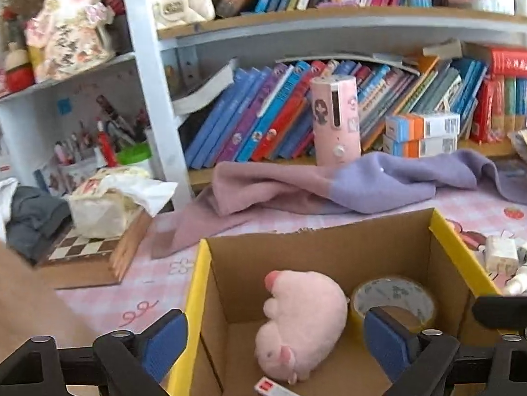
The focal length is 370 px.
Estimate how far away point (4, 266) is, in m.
0.220
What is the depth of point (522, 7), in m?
0.479
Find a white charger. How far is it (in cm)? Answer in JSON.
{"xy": [501, 254], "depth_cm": 40.1}
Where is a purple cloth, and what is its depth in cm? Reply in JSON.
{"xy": [350, 183], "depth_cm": 55.0}
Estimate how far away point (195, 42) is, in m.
0.641
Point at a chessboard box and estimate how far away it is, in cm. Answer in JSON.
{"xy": [90, 251], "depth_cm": 49.0}
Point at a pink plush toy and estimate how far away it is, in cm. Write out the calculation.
Pixel: (306, 320)
Edges: (265, 322), (341, 334)
Apparent size = √((341 - 265)² + (334 - 322)²) = 77 px
True size ≈ 7.0 cm
Depth = focal length · true size / apparent size = 370 · 7.0 / 77 = 33.6 cm
